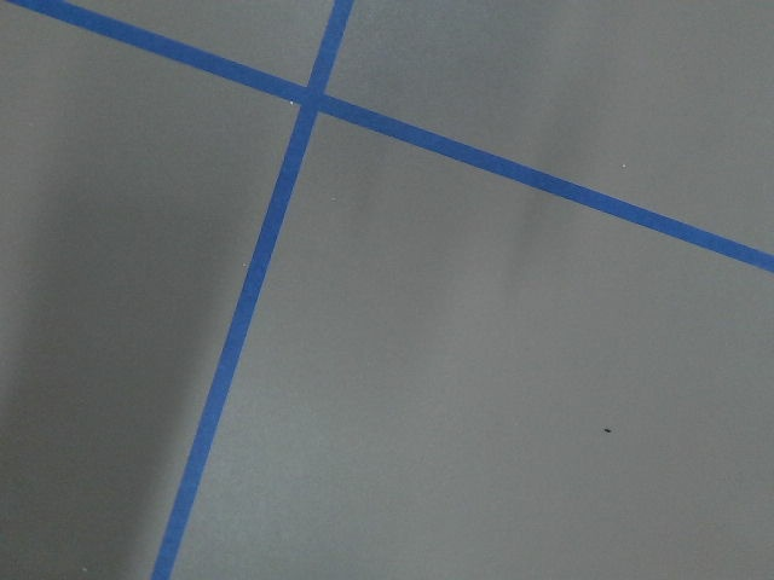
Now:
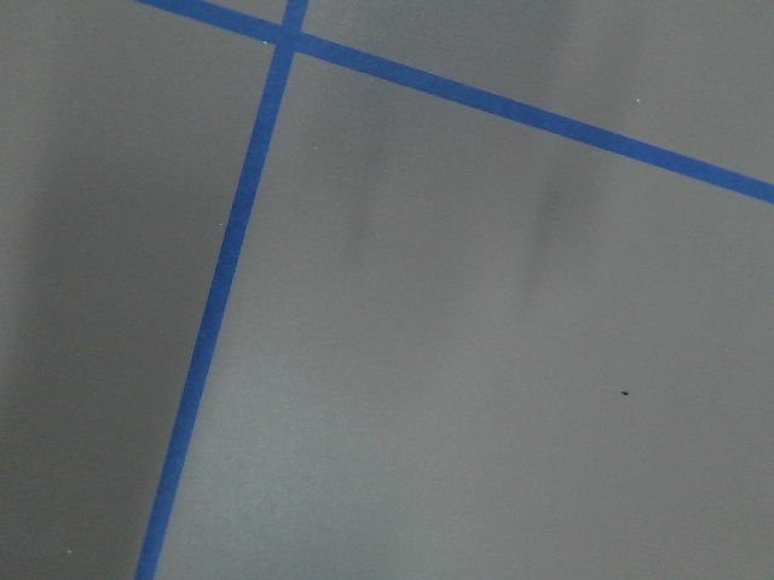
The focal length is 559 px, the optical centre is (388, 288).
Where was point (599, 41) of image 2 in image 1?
[590, 111]
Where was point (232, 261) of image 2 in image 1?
[252, 299]
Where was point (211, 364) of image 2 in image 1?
[227, 394]
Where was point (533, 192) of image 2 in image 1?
[529, 244]
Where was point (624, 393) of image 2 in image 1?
[607, 430]
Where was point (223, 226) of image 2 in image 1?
[245, 266]
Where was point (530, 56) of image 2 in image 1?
[528, 122]
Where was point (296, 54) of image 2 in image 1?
[319, 114]
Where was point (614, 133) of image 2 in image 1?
[602, 193]
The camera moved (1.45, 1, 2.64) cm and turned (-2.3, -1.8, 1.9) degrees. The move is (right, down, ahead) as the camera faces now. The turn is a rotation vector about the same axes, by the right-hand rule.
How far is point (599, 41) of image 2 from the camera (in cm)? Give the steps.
In image 1: (590, 111)
Lens distortion: small
Corrected for the turn = (590, 111) rotated by (2.3, 1.8, -1.9) degrees = (607, 77)
Shift in y = 77 - 41 = 36 px
Pixels from centre = 77 - 288 = -211 px
Depth = (focal length * move down - pixels from centre * move ahead) / shift = (559 * 1 - (-211) * 2.64) / 36 = (559 - (-557.04)) / 36 = 1116.04 / 36 = 31.0 cm
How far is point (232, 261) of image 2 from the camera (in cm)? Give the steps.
In image 1: (252, 299)
Lens distortion: small
Corrected for the turn = (252, 299) rotated by (2.3, 1.8, -1.9) degrees = (271, 281)
Shift in x = 271 - 232 = 39 px
Pixels from centre = 271 - 388 = -117 px
Depth = (focal length * move right - pixels from centre * move ahead) / shift = (559 * 1.45 - (-117) * 2.64) / 39 = (810.55 - (-308.88)) / 39 = 1119.43 / 39 = 28.7 cm
